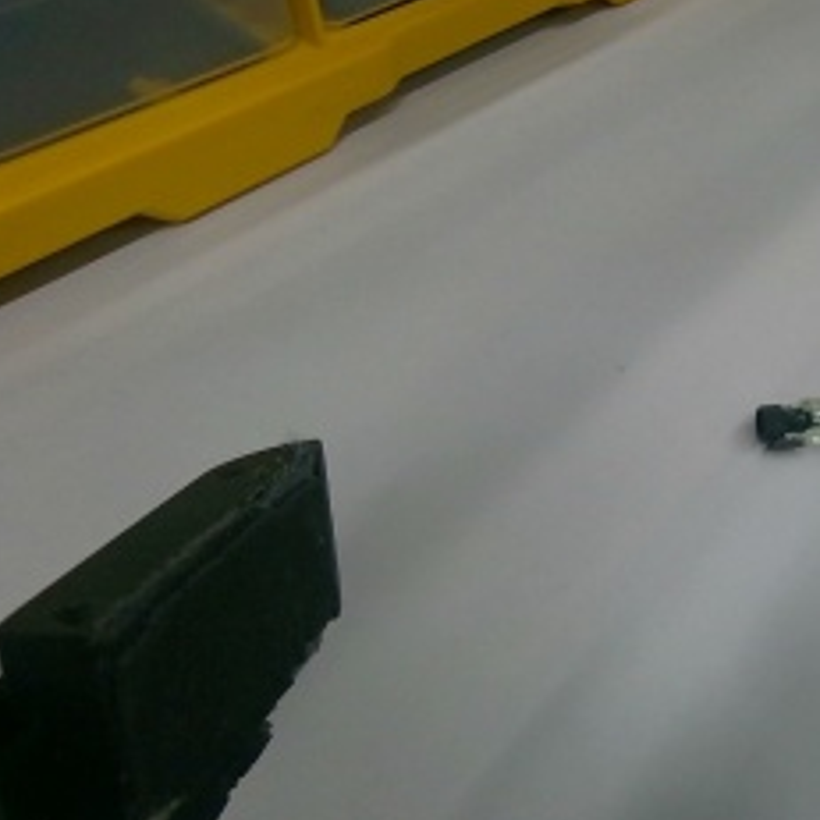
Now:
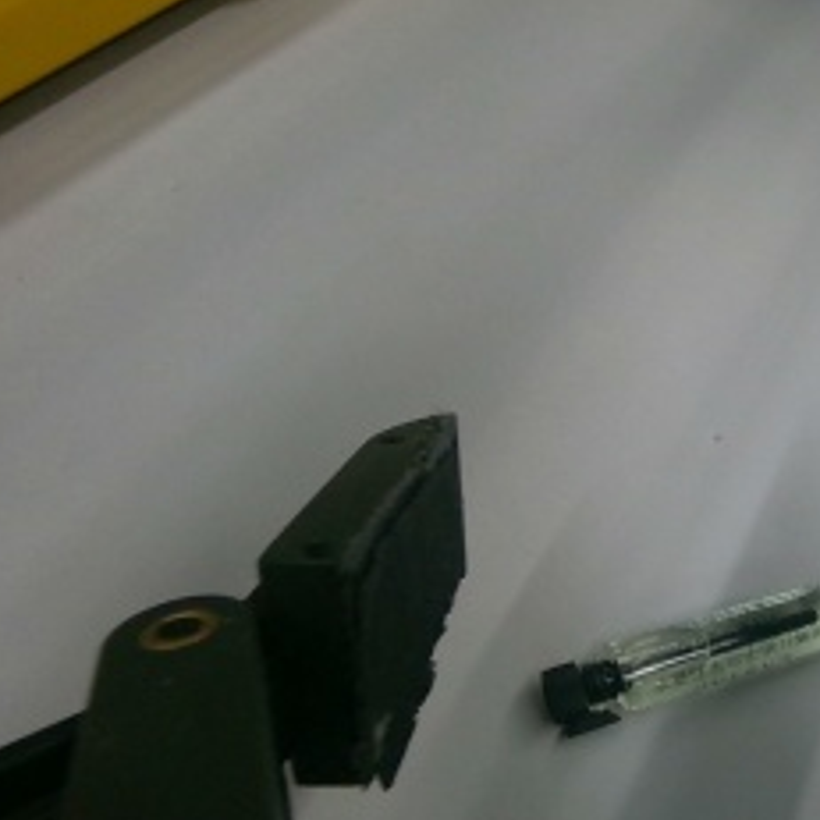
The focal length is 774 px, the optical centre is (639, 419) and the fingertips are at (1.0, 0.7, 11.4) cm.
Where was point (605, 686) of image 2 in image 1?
[798, 421]
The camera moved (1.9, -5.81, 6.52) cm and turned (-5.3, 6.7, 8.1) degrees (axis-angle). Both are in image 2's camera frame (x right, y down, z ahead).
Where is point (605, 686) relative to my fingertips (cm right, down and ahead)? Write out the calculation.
In image 1: (798, 421)
Lens distortion: small
Corrected for the turn = (798, 421) rotated by (5.3, -6.7, -8.1) degrees = (700, 334)
Shift in y = 334 - 686 = -352 px
Pixels from centre = 334 - 419 = -85 px
Depth = (focal length * move down - pixels from centre * move ahead) / shift = (774 * (-5.81) - (-85) * 6.52) / (-352) = (-4496.94 - (-554.2)) / (-352) = -3942.74 / (-352) = 11.2 cm
Right of the camera = (x - centre x) * depth / focal length = (605 - 639) * 11.2 / 774 = -0.5 cm
Down from the camera = (y - centre y) * depth / focal length = (686 - 419) * 11.2 / 774 = 3.9 cm
From the fingertips = (right, down, depth) - fingertips = (-0.5, 3.9, 11.2) - (1.0, 0.7, 11.4) = (-1.5, 3.2, -0.2) cm
Is that point where the fingertips would close? no
